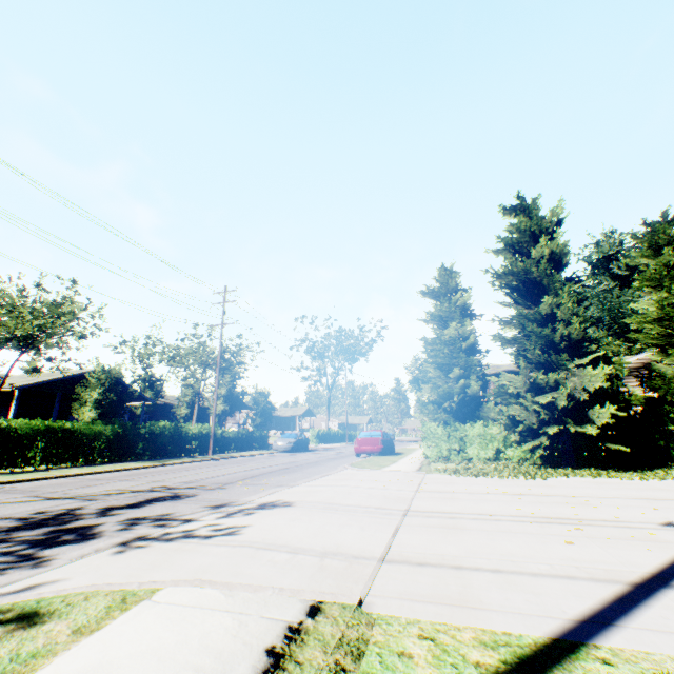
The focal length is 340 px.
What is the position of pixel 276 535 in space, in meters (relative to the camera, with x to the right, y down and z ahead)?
(-0.83, 2.71, 4.61)

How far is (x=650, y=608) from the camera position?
9.00 ft

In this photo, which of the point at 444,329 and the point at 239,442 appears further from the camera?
the point at 239,442

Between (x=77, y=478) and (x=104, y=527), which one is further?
(x=77, y=478)

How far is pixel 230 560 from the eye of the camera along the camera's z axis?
369 centimetres

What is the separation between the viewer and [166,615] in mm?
2510

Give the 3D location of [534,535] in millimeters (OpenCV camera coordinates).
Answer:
(2756, 2770, 4703)

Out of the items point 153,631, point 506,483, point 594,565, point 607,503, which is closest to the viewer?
point 153,631

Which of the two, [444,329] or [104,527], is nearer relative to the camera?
[104,527]

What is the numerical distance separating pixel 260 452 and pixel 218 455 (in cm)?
423

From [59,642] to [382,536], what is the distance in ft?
11.8

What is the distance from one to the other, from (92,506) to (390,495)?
20.7ft

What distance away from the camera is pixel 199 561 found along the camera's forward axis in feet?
12.1

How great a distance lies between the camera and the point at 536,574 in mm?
3414

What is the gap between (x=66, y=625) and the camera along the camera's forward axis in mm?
2391

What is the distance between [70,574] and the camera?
135 inches

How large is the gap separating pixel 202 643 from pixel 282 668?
604 millimetres

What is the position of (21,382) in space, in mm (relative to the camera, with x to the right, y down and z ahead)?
(-21658, 3146, 23141)

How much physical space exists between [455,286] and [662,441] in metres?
12.6

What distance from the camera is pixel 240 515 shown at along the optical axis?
5.88 meters

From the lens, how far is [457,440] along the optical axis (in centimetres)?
1733

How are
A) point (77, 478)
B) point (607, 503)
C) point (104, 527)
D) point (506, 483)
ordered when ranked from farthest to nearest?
point (77, 478) > point (506, 483) > point (607, 503) > point (104, 527)

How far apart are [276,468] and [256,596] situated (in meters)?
12.3
